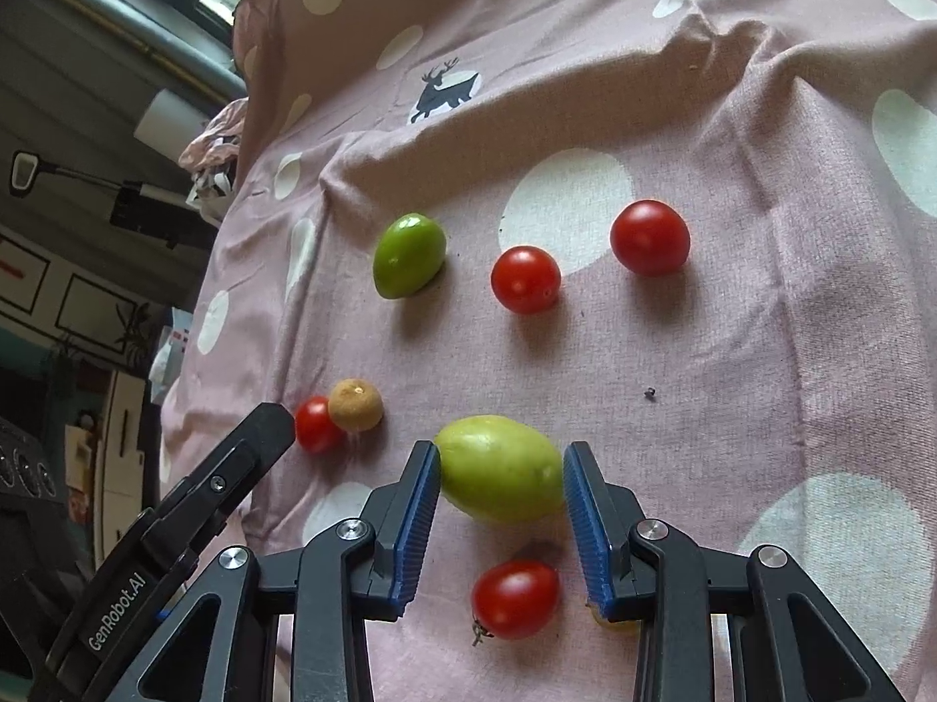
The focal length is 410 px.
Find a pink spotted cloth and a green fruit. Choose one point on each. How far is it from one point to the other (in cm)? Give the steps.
Pink spotted cloth: pixel (761, 65), depth ≈ 11.3 cm
Green fruit: pixel (501, 472), depth ≈ 11.8 cm
Offset in the image plane ≈ 18.3 cm
Depth offset = 11.8 - 11.3 = 0.5 cm
Straight-line distance = √(offset in the image plane² + depth offset²) = √(18.3² + 0.5²) = 18.3 cm
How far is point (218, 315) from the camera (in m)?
0.350
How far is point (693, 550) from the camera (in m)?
0.069
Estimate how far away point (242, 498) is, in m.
0.105
